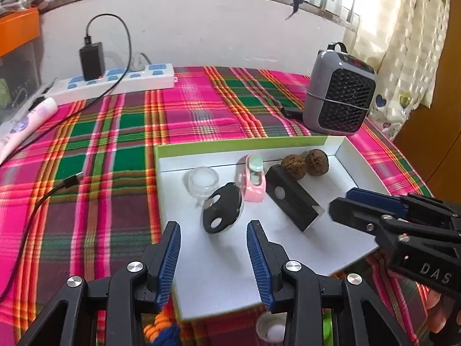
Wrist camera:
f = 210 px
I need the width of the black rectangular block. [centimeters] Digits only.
2.9
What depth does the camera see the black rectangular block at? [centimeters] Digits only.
17.4
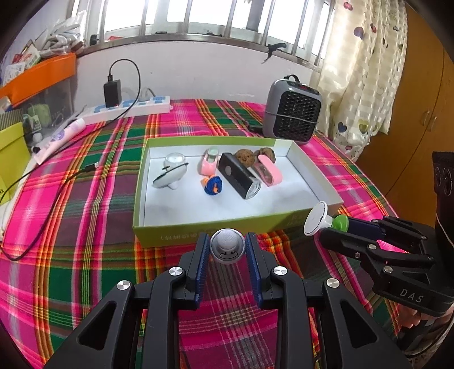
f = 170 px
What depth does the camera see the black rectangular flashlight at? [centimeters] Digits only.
20.9
